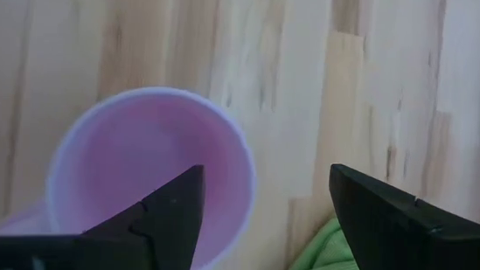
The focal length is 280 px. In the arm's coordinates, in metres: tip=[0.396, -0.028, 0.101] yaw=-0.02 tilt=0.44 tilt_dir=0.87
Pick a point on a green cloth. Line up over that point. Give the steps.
Green cloth: pixel (325, 263)
Where the gripper would land: (244, 162)
Gap right in the picture ~ 0.084 m
Gap up in the picture ~ -0.090 m
Picture right, in the arm's axes = (cos(yaw), sin(yaw)) = (cos(-0.02), sin(-0.02)) = (1.000, -0.020)
Picture up, in the arm's axes = (-sin(yaw), cos(yaw)) = (0.020, 1.000)
Move = gap right * picture right + gap up * picture up = 0.084 * (1.000, -0.020) + (-0.090) * (0.020, 1.000) = (0.082, -0.092) m
Target = tip + move = (0.396, -0.028) + (0.082, -0.092) = (0.478, -0.120) m
Distance to move = sqrt(0.082**2 + (-0.092)**2) = 0.123 m
Already lined up (within 0.02 m)? 0.123 >= 0.02, so no
